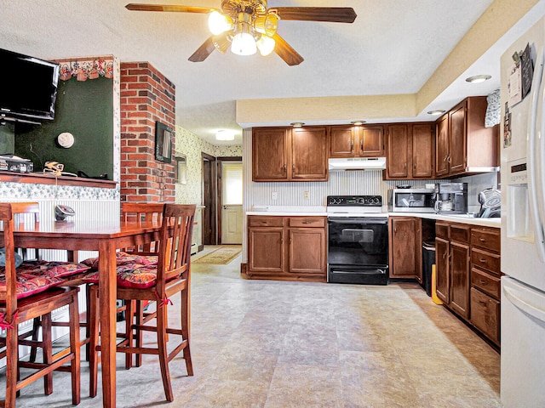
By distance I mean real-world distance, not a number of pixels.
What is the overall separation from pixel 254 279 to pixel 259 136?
1.93 m

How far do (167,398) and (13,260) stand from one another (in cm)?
95

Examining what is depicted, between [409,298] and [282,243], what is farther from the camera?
[282,243]

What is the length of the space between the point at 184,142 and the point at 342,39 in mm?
4027

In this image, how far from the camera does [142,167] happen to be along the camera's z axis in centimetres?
335

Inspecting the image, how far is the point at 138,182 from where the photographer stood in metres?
3.34

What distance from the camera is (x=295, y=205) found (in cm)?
500

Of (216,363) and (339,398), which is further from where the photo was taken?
(216,363)

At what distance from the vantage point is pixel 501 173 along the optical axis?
65.9 inches

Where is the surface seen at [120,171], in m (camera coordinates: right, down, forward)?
(-1.47, -0.32, 3.35)

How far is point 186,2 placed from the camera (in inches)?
92.3

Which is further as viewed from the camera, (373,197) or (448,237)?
(373,197)

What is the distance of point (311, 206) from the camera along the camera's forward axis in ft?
16.3

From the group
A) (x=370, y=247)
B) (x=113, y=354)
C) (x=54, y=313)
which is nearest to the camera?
(x=113, y=354)

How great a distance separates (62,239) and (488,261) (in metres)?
2.51

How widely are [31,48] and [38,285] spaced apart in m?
2.61

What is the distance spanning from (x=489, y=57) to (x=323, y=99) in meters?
2.13

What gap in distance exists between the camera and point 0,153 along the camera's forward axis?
312 cm

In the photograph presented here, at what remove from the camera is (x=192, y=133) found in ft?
21.6

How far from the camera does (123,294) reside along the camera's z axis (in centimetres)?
167

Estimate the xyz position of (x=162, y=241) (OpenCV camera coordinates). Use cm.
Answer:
(-53, 18, 166)

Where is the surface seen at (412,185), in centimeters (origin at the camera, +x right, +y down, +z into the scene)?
(191, -25, 473)

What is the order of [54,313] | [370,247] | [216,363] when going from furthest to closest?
[370,247] → [54,313] → [216,363]
